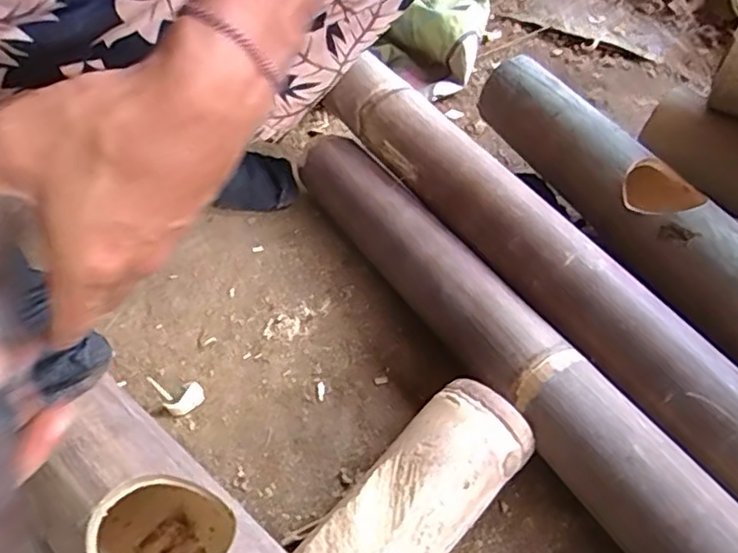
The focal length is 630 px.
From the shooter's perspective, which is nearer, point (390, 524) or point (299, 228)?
point (390, 524)

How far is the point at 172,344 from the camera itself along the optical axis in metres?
0.526

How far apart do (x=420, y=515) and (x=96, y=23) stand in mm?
381

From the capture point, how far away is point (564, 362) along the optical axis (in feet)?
1.373

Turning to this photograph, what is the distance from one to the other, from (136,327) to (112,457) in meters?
0.212

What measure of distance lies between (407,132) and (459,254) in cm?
12.4

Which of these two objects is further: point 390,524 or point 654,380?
point 654,380

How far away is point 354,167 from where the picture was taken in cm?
56.4

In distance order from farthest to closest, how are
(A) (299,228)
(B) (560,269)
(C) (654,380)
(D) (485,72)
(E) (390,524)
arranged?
1. (D) (485,72)
2. (A) (299,228)
3. (B) (560,269)
4. (C) (654,380)
5. (E) (390,524)

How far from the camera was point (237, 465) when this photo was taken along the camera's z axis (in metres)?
0.453

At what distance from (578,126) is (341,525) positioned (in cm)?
38.6

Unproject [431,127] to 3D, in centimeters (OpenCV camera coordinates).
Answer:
(5.5, -13.0, 53.9)

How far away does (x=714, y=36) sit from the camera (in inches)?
31.50

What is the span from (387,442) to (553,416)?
125 mm

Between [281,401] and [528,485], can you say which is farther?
[281,401]

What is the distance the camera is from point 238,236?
0.599 m

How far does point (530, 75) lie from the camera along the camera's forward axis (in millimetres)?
589

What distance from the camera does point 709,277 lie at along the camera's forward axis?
45.7 centimetres

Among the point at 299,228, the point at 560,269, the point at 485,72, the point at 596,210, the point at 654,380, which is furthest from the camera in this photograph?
the point at 485,72

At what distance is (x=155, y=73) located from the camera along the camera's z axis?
220mm

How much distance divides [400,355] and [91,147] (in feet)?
1.086

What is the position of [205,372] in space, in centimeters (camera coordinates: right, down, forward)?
(-12.8, 7.6, 50.5)

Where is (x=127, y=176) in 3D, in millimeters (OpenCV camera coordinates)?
(-87, -37, 230)
